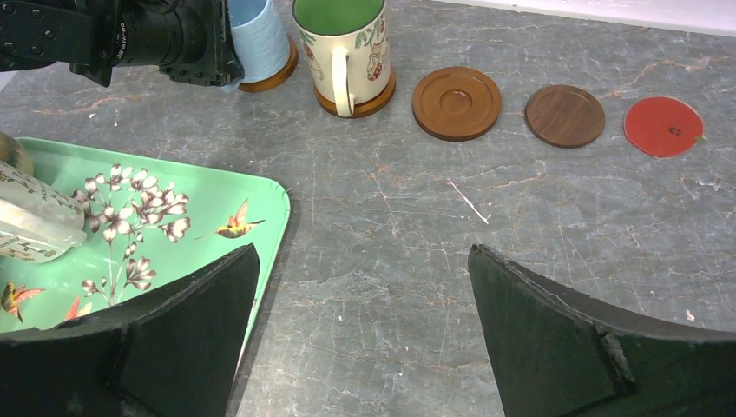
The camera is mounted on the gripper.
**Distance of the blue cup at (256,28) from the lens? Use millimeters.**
449 mm

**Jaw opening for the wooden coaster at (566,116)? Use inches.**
4 in

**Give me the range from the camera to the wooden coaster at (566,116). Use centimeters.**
45 cm

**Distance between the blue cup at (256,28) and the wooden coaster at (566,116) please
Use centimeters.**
39 cm

